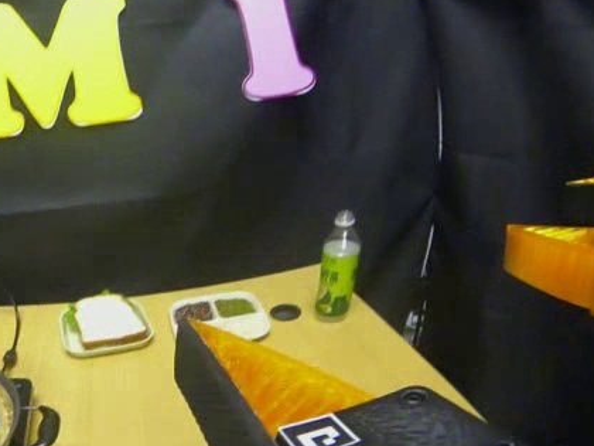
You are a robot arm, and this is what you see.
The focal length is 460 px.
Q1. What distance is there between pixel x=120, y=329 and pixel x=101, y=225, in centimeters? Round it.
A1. That's roughly 30 centimeters.

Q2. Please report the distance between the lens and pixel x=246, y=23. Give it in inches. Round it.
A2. Close to 34 inches.

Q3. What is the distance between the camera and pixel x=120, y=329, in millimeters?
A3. I'd say 695 millimeters.

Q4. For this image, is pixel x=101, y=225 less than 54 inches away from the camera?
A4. yes

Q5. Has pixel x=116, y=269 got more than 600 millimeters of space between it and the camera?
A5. yes

